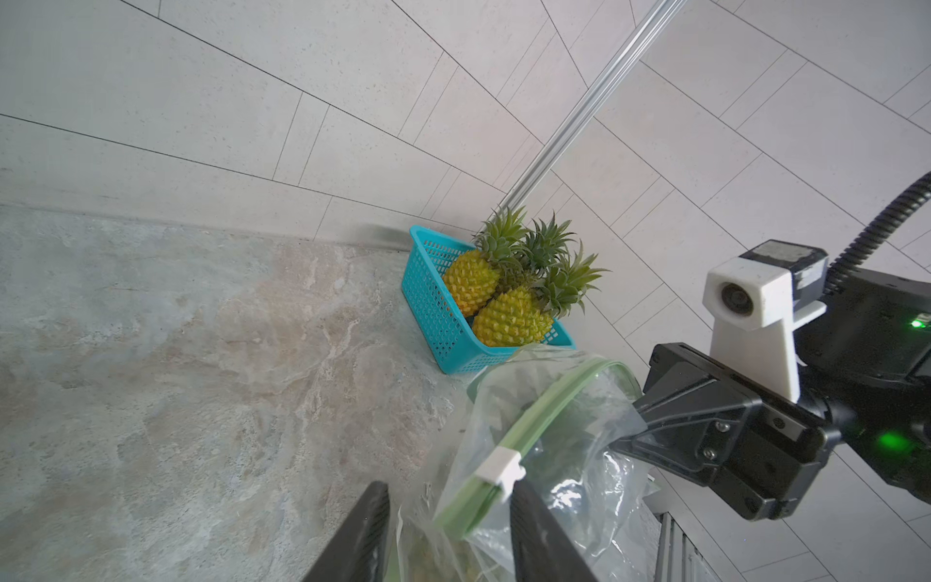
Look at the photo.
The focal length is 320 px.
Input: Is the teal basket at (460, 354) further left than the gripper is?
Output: No.
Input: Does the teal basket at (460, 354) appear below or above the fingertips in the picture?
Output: Above.
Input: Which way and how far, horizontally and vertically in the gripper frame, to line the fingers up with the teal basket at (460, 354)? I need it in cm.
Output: 1.2 centimeters to the right, then 19.3 centimeters down.
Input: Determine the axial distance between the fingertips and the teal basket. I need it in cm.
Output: 33.7 centimeters.
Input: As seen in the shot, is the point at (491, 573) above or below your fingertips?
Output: Below.
